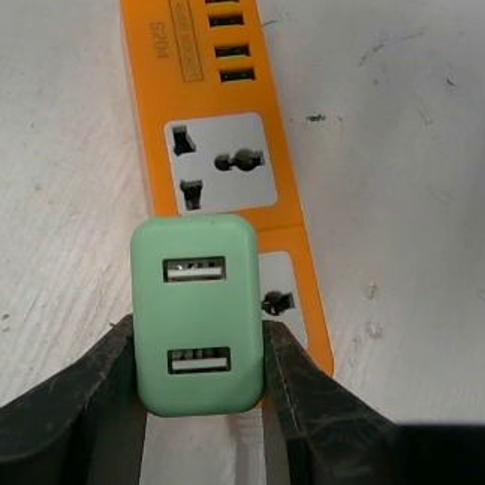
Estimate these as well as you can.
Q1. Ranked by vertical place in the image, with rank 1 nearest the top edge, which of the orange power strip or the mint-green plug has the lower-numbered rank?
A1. the orange power strip

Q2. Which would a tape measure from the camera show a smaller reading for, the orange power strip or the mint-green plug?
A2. the mint-green plug

